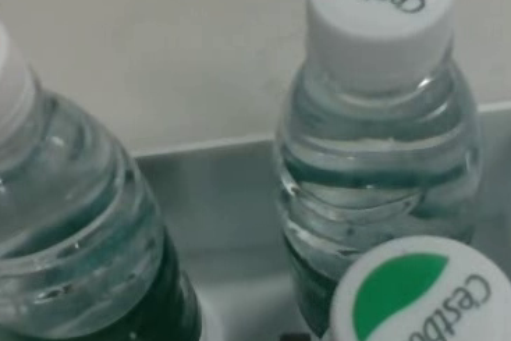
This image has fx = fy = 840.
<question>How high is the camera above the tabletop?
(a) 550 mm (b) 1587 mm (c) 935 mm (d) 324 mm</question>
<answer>(d) 324 mm</answer>
